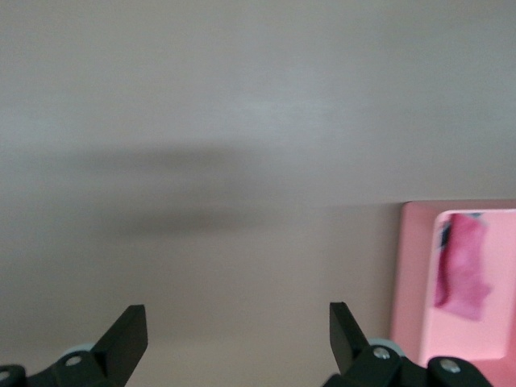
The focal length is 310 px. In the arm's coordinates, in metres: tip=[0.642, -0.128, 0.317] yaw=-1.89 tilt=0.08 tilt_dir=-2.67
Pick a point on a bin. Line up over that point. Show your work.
Bin: pixel (411, 281)
Where the gripper would land: (238, 197)
Gap right in the picture ≈ 0.265 m
Gap up in the picture ≈ -0.133 m
Picture right, in the arm's axes = (cos(yaw), sin(yaw)) = (cos(-1.89), sin(-1.89)) = (-0.314, -0.949)
Picture up, in the arm's axes = (-sin(yaw), cos(yaw)) = (0.949, -0.314)
Move = gap right × picture right + gap up × picture up = 0.265 × (-0.314, -0.949) + (-0.133) × (0.949, -0.314) = (-0.209, -0.210) m
Target = tip + move = (0.642, -0.128) + (-0.209, -0.210) = (0.433, -0.338) m
Length of the move = √((-0.209)² + (-0.210)²) = 0.296 m
Lined up to begin with (within 0.02 m)? 0.296 ≥ 0.02, so no
